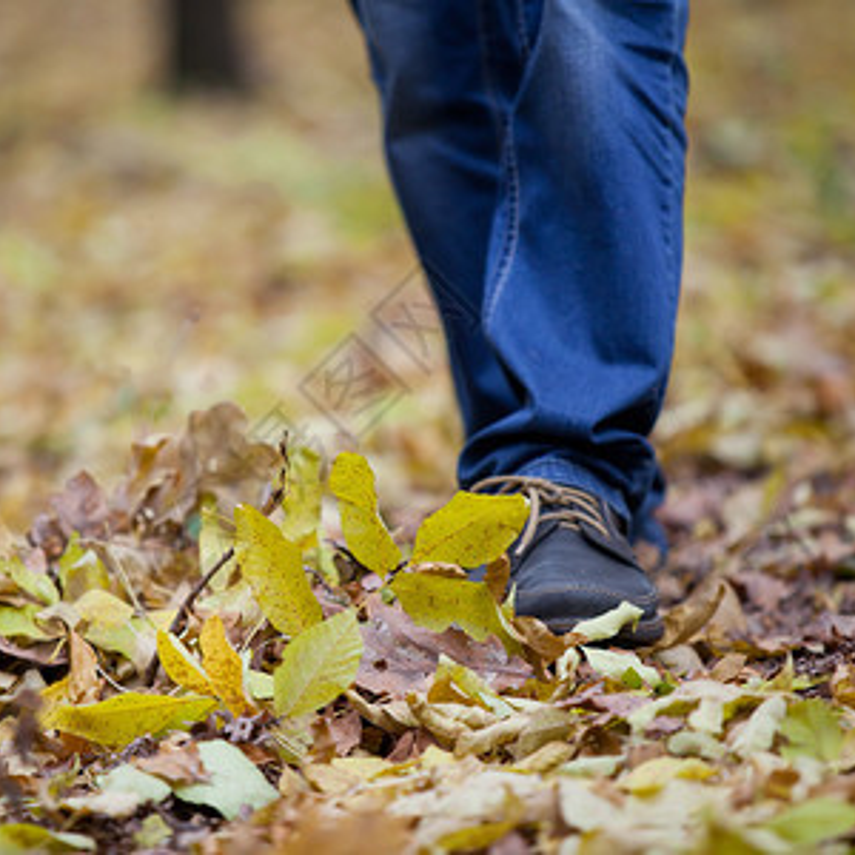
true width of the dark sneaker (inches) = 3.4
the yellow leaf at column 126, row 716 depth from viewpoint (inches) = 37.9
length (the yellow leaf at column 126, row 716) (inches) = 3.8
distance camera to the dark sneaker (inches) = 42.7
